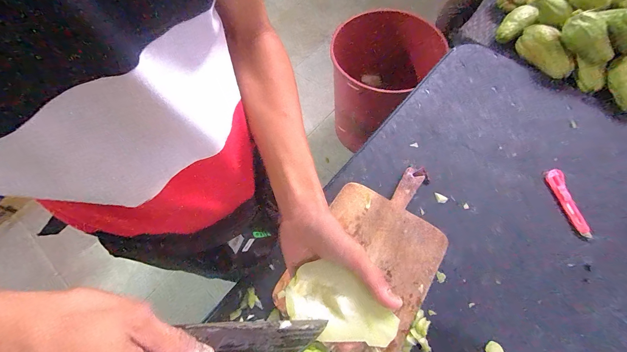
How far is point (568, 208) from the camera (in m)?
0.57
